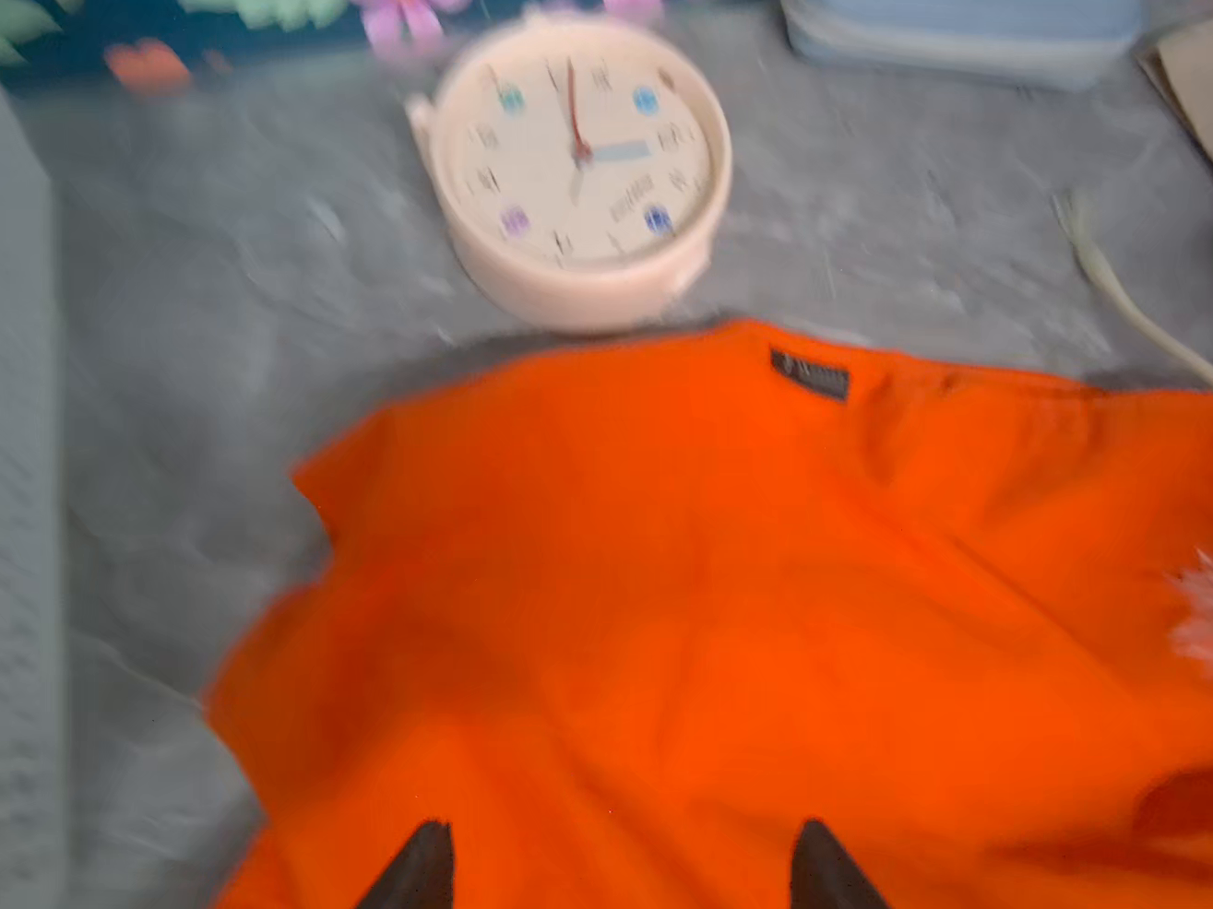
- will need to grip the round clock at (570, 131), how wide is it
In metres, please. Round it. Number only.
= 0.12
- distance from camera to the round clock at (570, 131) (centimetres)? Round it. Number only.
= 27
